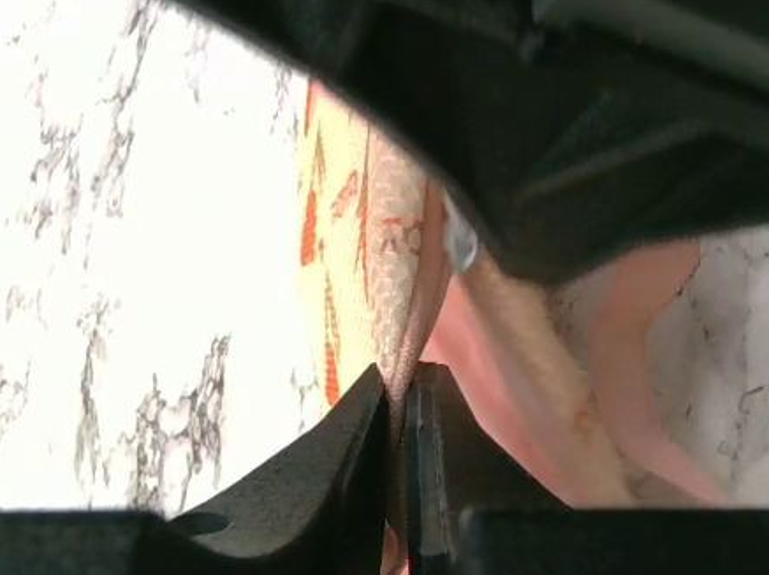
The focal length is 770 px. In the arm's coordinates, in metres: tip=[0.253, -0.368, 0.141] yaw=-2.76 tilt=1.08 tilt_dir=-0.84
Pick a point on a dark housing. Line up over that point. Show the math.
Dark housing: at (743, 11)
Going straight down, the gripper lands at: (601, 371)
Offset right in the picture ≈ 0.077 m
Offset up in the picture ≈ 0.027 m
Picture right, in the arm's axes = (cos(yaw), sin(yaw)) = (cos(-2.76), sin(-2.76)) = (-0.928, -0.372)
Picture up, in the arm's axes = (-sin(yaw), cos(yaw)) = (0.372, -0.928)
Move = offset right · picture right + offset up · picture up = 0.077 · (-0.928, -0.372) + 0.027 · (0.372, -0.928) = (-0.061, -0.054) m
New position = tip + move = (0.253, -0.368) + (-0.061, -0.054) = (0.192, -0.422) m
Distance to move = √((-0.061)² + (-0.054)²) = 0.081 m
Lined up before moving (within 0.02 m)? 0.081 ≥ 0.02, so no
